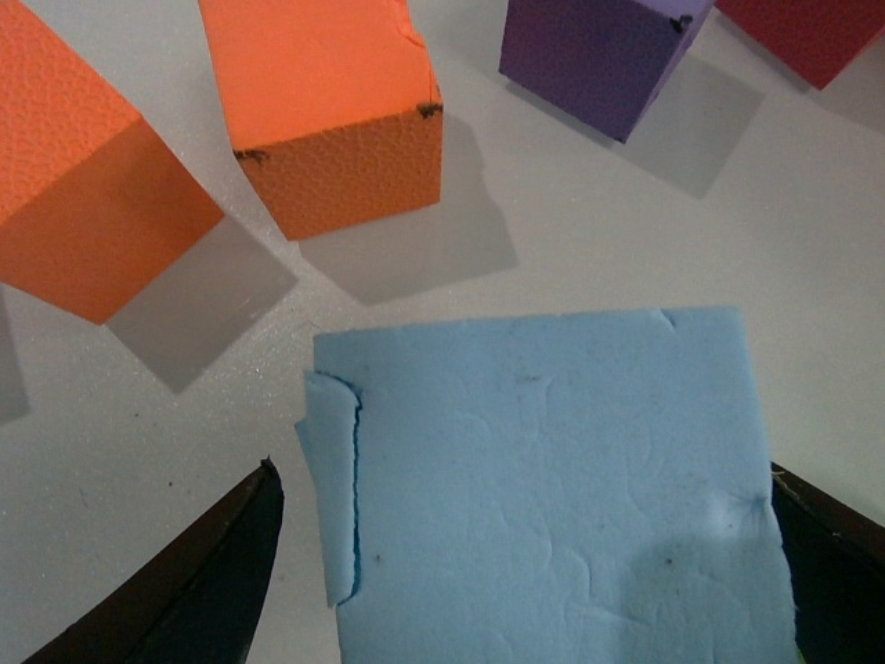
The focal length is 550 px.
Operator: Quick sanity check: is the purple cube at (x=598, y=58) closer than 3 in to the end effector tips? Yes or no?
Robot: No.
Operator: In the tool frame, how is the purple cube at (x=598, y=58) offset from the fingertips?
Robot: Right by 1.8 in, up by 2.3 in, forward by 5.2 in.
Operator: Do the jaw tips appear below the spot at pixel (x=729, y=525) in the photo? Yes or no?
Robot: No.
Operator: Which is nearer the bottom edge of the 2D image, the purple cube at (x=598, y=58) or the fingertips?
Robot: The fingertips.
